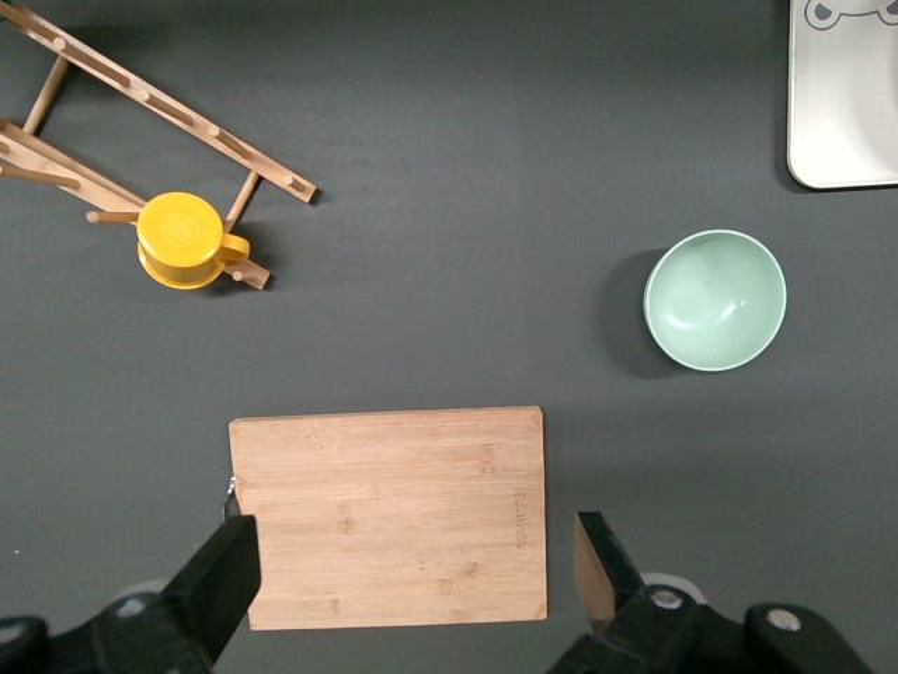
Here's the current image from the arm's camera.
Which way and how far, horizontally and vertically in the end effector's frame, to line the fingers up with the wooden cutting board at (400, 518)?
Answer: The gripper should go 4.7 centimeters left and 16.4 centimeters down.
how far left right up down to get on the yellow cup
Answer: 22.0 centimeters left and 11.8 centimeters up, roughly.
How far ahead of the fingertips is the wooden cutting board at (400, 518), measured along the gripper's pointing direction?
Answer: Approx. 40.9 centimeters.
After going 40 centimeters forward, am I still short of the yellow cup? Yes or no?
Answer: no
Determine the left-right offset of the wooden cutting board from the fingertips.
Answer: 4.7 centimeters left, approximately.
